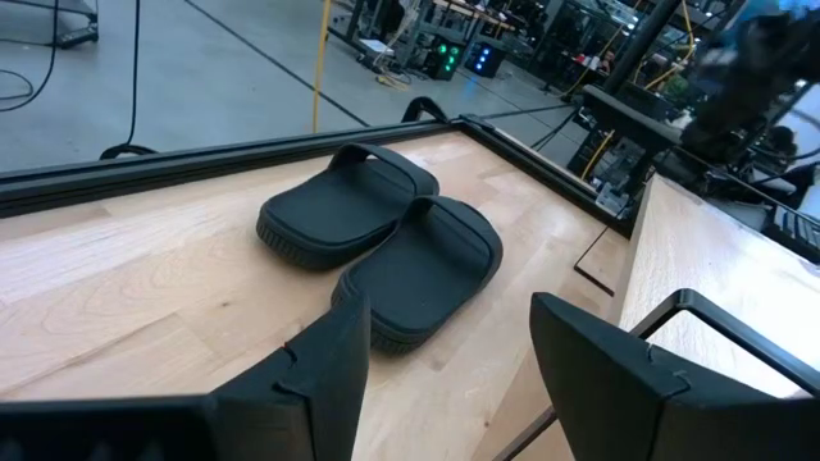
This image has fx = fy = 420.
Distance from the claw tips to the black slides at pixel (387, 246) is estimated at 0.24 metres.
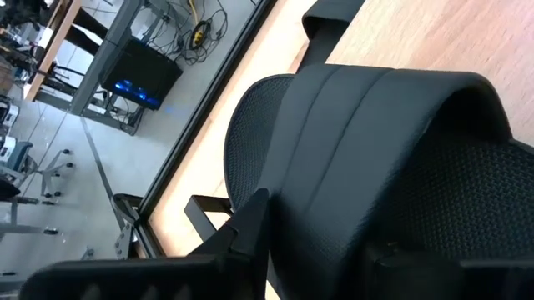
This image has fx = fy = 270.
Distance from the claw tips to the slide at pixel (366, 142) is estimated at 0.04 metres.
